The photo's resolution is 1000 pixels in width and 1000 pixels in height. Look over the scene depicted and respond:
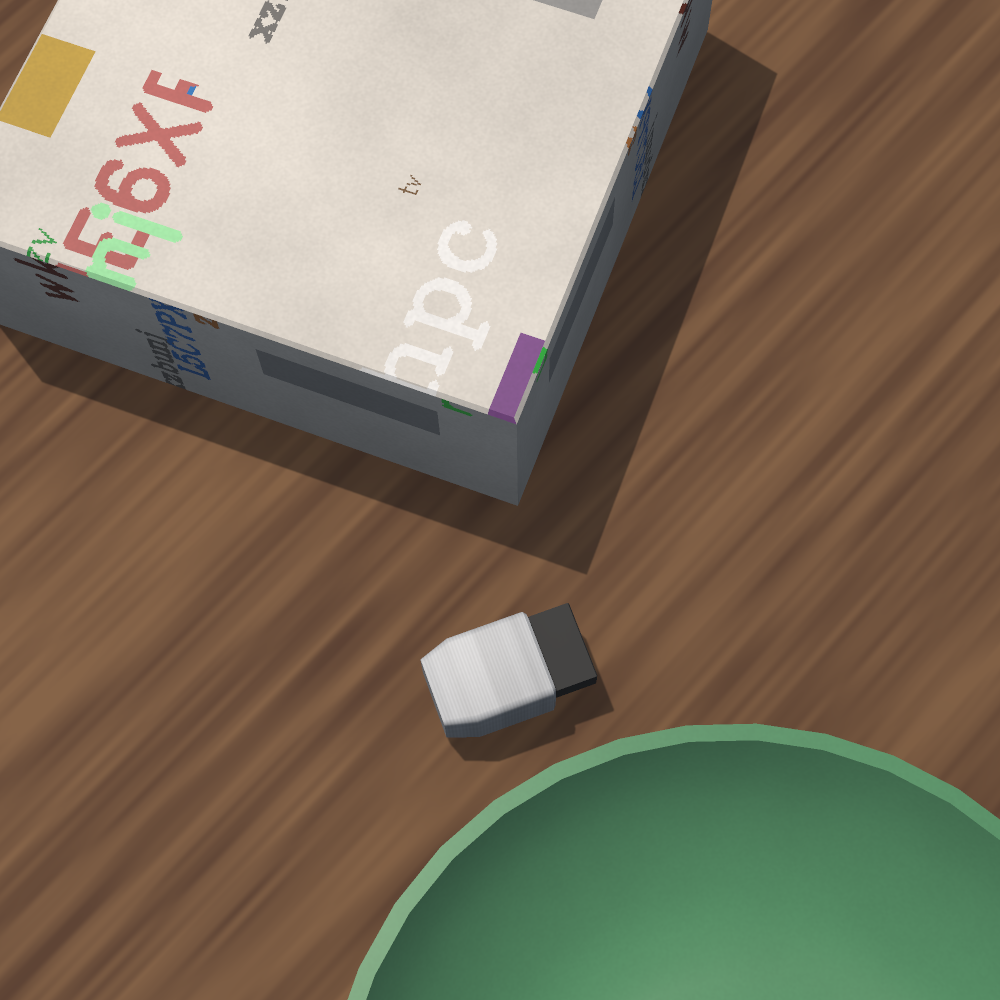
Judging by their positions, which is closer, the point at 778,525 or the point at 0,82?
the point at 778,525

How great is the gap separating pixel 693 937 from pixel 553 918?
0.027 m

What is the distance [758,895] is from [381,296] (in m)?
0.130

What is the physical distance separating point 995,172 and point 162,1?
0.586 ft

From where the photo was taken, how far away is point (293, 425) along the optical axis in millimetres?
385

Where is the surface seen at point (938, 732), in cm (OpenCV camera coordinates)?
(8.5, 4.5, 36.3)

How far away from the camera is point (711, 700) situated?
366 mm

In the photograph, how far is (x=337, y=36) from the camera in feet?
1.205

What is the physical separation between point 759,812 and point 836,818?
14 mm

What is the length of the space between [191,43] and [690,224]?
0.363 feet

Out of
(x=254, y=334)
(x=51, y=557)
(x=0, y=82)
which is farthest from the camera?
(x=0, y=82)

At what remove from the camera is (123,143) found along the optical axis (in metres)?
0.360

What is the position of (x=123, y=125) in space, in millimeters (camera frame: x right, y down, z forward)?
(-72, -72, 361)

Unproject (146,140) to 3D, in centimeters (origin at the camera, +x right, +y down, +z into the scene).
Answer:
(-6.7, -6.9, 36.0)

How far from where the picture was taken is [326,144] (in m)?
0.359

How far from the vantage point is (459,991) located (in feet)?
1.098

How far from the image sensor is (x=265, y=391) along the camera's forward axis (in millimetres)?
373

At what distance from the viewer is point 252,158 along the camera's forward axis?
1.175ft

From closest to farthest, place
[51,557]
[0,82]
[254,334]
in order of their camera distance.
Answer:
[254,334] < [51,557] < [0,82]

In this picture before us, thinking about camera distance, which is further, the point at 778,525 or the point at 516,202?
the point at 778,525

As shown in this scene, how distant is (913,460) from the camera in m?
0.383

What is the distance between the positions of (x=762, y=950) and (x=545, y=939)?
0.132 feet

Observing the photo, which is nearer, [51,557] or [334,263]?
[334,263]
